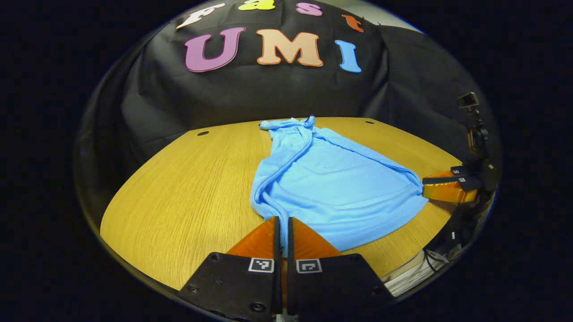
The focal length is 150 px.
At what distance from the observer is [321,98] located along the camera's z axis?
626 millimetres

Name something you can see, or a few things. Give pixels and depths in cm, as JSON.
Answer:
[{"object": "wooden table", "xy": [178, 192], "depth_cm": 18.3}, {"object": "light blue shirt", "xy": [331, 184], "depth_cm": 19.2}, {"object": "black cloth wall", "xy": [269, 93], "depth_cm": 57.0}]

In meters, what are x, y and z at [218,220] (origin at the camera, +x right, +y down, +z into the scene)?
(-0.079, 0.074, 0.143)

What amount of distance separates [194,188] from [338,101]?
75.1 centimetres

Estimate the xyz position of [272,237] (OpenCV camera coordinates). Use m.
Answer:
(-0.011, 0.066, 0.101)

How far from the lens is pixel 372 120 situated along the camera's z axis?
0.632 meters

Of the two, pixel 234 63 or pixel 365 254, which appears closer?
pixel 365 254

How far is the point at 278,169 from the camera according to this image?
0.688ft

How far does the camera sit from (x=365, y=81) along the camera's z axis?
0.591 meters

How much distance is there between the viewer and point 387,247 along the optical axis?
93 mm

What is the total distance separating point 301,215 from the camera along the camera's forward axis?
0.479 feet

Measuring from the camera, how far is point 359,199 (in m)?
0.157

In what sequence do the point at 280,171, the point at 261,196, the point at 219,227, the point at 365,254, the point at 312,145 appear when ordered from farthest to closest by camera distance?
the point at 312,145 → the point at 280,171 → the point at 261,196 → the point at 219,227 → the point at 365,254

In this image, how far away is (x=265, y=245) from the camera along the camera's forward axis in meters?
0.090

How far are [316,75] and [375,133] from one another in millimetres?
417

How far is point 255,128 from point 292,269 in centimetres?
51.7

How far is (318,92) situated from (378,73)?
438mm

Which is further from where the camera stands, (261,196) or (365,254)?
(261,196)
